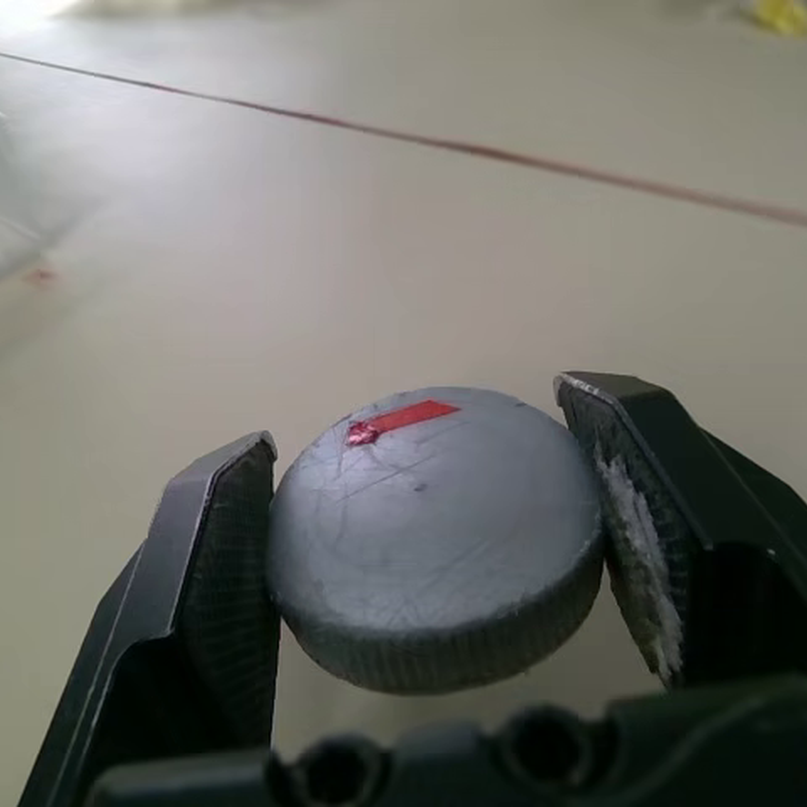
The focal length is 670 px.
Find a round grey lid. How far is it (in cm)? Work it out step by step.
Location: (434, 538)
Edges: (269, 541), (602, 541)
Span in pixels = 602 - 269 = 333 px
Actual span: about 4.0 cm
Distance = focal length * actual span / span in pixels = 670 * 4.0 / 333 = 8.0 cm
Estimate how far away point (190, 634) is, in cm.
6.3
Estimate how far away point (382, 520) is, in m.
0.081
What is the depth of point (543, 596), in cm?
7.0
